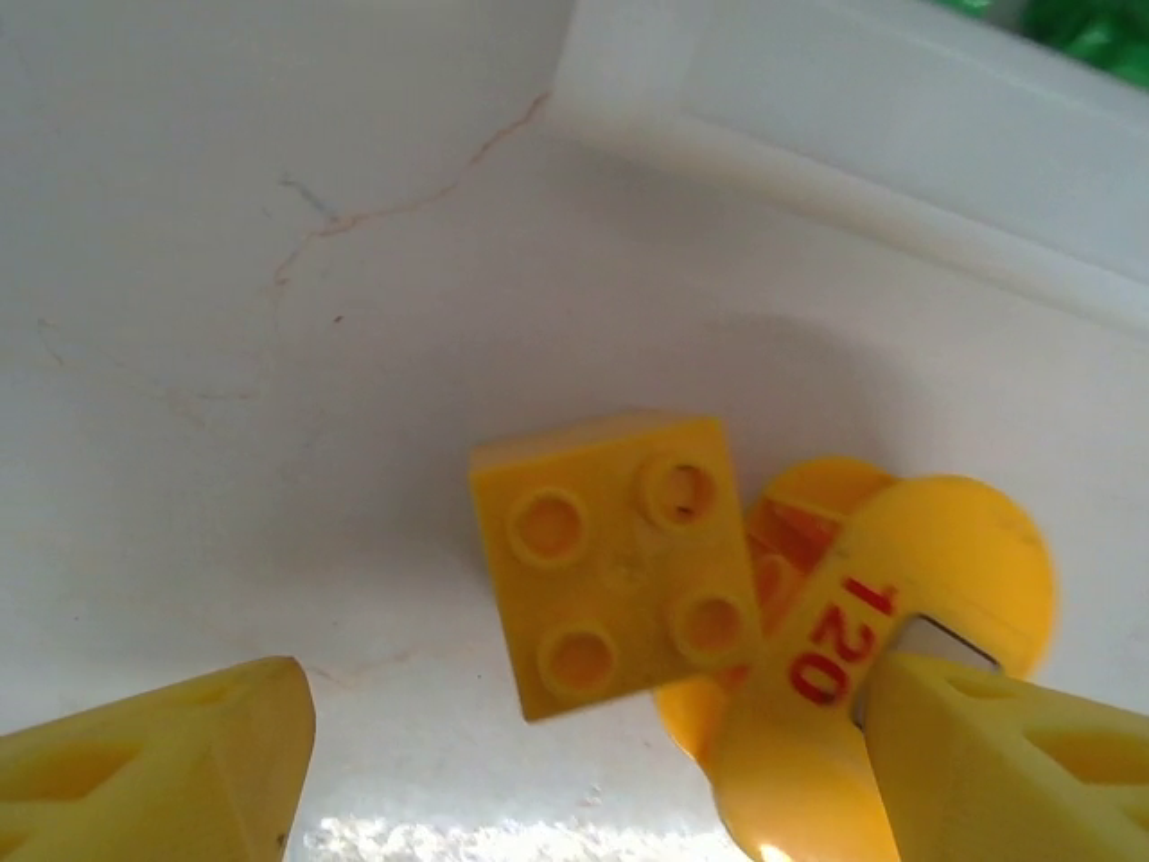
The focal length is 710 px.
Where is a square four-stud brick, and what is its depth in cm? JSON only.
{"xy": [609, 557], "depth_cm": 8.5}
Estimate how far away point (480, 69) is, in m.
0.117
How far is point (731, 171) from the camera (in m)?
0.095
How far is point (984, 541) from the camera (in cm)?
10.1
